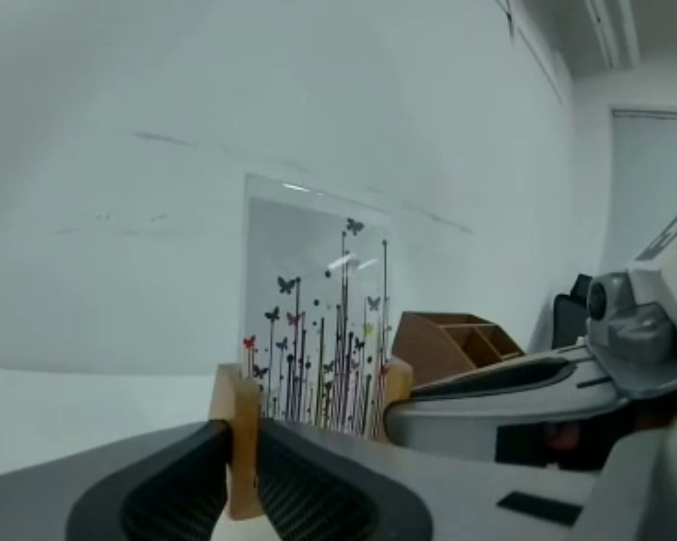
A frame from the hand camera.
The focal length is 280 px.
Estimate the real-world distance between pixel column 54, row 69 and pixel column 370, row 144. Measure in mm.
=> 625 millimetres
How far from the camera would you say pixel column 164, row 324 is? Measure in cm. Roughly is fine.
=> 41 centimetres
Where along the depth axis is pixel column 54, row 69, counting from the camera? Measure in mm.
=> 219 millimetres
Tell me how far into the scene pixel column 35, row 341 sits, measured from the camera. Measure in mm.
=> 263 millimetres
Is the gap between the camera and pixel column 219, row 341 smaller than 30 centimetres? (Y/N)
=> N
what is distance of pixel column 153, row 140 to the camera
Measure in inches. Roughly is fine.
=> 14 inches
